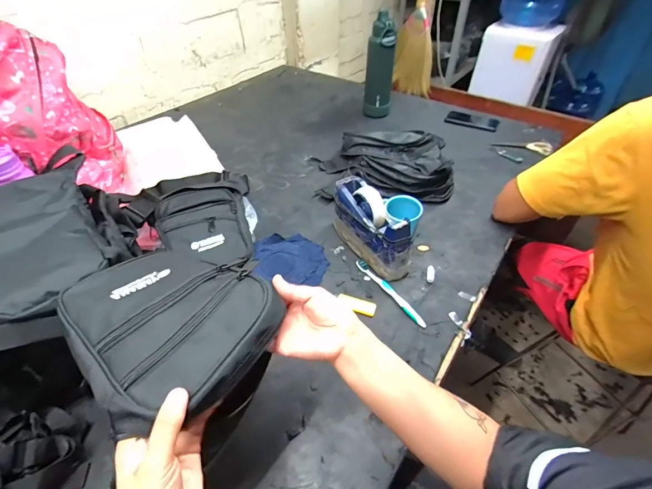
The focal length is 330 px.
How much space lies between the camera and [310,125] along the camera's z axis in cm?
109.3

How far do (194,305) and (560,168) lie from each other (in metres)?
0.654

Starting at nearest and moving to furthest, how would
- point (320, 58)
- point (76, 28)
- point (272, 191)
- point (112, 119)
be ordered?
point (272, 191) → point (76, 28) → point (112, 119) → point (320, 58)

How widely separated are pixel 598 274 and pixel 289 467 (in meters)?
0.737

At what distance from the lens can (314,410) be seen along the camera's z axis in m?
0.460

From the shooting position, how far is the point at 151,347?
0.994 ft

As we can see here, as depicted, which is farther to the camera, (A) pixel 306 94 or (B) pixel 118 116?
(A) pixel 306 94

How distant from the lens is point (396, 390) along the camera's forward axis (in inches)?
12.32

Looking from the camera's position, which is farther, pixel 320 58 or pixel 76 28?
pixel 320 58

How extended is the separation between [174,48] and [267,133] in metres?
0.502

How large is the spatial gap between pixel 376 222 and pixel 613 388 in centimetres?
137.7

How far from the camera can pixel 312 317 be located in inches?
13.58

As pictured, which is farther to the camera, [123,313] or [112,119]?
[112,119]

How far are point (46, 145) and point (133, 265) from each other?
435mm

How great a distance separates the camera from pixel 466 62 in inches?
83.73

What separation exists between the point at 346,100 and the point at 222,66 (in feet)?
1.777

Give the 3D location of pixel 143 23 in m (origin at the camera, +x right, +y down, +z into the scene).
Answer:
(-0.589, -0.714, 1.051)

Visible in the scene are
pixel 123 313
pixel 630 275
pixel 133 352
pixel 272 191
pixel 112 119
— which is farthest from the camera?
pixel 112 119

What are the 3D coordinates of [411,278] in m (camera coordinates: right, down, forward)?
(0.165, 0.065, 0.627)

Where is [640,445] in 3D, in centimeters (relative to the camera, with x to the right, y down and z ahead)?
(113.7, 72.8, 117.8)

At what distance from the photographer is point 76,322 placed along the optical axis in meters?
0.325

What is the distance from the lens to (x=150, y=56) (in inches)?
43.76

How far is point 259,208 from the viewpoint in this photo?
796 millimetres
